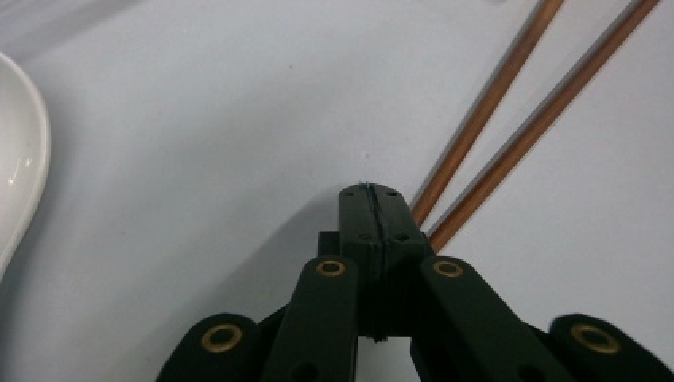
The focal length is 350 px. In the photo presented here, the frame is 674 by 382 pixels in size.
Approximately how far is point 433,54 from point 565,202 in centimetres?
7.8

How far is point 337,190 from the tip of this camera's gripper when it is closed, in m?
0.013

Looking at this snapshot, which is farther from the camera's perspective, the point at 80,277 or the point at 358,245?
the point at 80,277

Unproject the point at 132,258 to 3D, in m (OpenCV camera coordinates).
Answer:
(-0.062, 0.020, 0.104)

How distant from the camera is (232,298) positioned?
104 mm

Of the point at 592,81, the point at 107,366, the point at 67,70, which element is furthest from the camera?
the point at 592,81

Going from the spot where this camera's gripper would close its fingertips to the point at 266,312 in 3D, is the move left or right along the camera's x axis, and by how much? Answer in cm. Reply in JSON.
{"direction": "left", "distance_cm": 3.1}

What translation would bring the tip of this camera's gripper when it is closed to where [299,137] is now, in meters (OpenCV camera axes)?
(-0.023, -0.026, 0.010)

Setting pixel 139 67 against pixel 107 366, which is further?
pixel 139 67

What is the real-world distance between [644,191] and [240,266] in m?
0.159

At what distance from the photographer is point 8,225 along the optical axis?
10.2 centimetres

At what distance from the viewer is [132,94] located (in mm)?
119

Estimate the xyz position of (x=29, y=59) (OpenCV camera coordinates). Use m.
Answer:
(-0.105, -0.045, 0.117)

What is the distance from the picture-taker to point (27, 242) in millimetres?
101

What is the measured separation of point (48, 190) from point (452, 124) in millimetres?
139

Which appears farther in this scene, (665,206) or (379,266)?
(665,206)

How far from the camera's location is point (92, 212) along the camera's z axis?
106 millimetres

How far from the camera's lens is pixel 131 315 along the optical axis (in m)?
0.099

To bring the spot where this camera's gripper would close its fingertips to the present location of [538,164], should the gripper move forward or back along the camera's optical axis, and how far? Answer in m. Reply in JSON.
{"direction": "forward", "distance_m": 0.021}

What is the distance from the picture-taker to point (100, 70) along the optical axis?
120 mm

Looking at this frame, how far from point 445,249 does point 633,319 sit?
7.2cm

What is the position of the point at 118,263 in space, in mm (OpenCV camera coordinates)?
(-66, 22, 103)

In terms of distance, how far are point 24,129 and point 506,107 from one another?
17.3 centimetres

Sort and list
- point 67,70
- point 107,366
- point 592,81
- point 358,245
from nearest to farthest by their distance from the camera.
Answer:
point 358,245 → point 107,366 → point 67,70 → point 592,81

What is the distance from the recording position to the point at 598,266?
12.5 cm

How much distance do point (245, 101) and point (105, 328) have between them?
8.3 centimetres

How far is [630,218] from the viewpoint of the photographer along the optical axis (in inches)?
5.25
